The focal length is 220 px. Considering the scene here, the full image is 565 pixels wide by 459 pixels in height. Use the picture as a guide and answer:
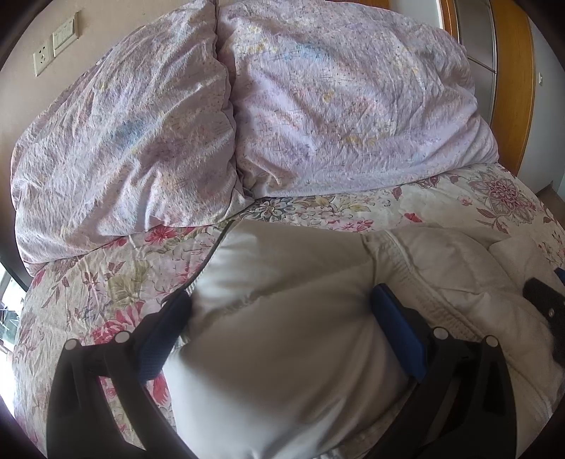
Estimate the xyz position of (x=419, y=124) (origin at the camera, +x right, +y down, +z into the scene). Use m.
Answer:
(0.208, -0.160, 0.250)

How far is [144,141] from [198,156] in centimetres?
7.5

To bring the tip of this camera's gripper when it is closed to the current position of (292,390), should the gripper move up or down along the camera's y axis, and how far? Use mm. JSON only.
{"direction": "down", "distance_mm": 30}

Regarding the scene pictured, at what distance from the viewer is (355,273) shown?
11.0 cm

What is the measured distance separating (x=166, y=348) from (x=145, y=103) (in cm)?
27.9

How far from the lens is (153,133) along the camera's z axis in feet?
0.694

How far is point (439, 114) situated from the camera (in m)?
0.242

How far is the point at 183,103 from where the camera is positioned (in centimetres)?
21.5

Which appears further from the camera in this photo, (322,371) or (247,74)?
(247,74)

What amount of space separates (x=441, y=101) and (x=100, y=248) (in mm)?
601

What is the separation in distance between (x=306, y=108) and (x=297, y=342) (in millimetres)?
257

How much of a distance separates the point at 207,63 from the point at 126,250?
27.8 cm

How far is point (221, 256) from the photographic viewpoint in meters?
0.108

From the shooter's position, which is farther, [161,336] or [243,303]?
[243,303]

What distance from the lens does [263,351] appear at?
0.263 ft

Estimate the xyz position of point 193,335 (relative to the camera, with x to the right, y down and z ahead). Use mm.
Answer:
(-43, 51, 90)

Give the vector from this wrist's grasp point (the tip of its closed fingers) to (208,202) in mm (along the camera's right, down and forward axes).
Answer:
(-88, -69, 119)

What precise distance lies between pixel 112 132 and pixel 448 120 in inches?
20.22

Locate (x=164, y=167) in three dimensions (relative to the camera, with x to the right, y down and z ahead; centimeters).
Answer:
(-14.1, -7.6, 22.8)

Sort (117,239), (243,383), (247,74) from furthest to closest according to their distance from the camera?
(117,239), (247,74), (243,383)

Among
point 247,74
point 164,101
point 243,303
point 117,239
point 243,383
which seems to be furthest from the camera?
point 117,239

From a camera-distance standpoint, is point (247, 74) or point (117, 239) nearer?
point (247, 74)

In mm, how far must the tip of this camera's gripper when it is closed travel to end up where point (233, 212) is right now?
160

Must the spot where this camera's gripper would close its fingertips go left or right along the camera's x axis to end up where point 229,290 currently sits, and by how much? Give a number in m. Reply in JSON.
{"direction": "left", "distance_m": 0.024}

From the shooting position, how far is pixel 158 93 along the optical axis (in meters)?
0.201

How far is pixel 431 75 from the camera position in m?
0.208

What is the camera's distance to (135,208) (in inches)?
9.54
